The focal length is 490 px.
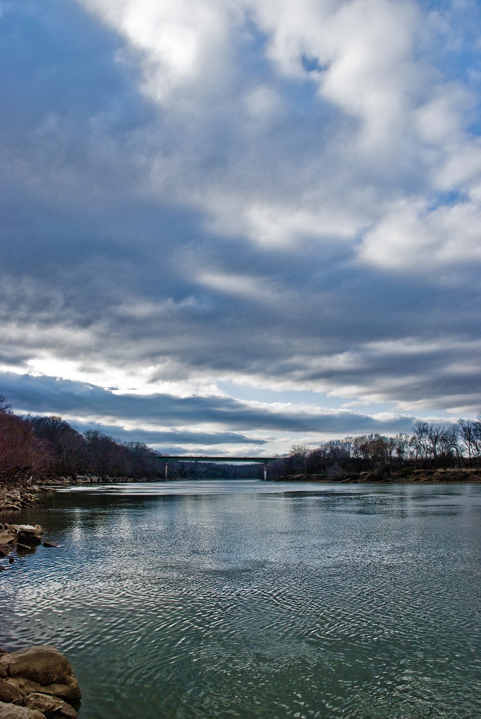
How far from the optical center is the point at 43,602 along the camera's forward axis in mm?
15773

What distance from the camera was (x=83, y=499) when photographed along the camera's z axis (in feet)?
229

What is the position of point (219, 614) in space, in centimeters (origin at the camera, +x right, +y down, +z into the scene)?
(-61, 759, 1462)

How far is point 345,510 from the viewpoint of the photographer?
5041 centimetres

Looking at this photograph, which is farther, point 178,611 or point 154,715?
point 178,611

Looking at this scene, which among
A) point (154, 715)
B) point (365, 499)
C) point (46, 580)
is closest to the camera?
point (154, 715)

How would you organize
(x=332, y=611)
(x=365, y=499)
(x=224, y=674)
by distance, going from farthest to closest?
1. (x=365, y=499)
2. (x=332, y=611)
3. (x=224, y=674)

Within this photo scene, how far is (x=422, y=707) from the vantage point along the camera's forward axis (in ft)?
29.9

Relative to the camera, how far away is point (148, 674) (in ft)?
34.8

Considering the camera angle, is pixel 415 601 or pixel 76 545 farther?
pixel 76 545

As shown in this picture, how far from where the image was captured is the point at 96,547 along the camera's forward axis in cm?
2627

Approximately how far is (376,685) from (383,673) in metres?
0.63

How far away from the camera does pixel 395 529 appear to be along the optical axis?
33625 millimetres

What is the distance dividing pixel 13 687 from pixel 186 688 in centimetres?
329

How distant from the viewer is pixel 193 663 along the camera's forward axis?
1112cm

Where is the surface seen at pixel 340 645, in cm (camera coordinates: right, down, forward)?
(249, 709, 1217)

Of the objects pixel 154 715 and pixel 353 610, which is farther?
pixel 353 610

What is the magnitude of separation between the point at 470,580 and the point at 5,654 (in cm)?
1579

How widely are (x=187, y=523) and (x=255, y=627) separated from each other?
85.1 ft

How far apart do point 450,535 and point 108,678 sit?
25433 mm

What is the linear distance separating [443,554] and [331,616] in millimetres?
11692

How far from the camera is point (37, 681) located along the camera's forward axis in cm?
933

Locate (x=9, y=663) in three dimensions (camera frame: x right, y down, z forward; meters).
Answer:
(-4.46, 5.88, 9.50)
